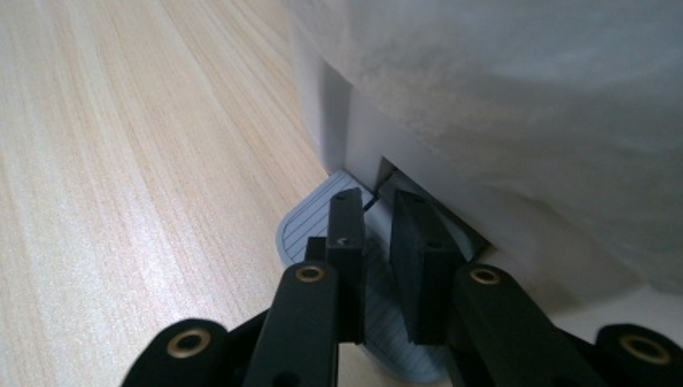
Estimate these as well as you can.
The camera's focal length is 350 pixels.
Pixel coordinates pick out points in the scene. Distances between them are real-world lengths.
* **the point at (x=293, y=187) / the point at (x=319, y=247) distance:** 0.053 m
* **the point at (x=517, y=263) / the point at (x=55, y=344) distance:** 0.130 m
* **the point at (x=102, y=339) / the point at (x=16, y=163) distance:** 0.079 m
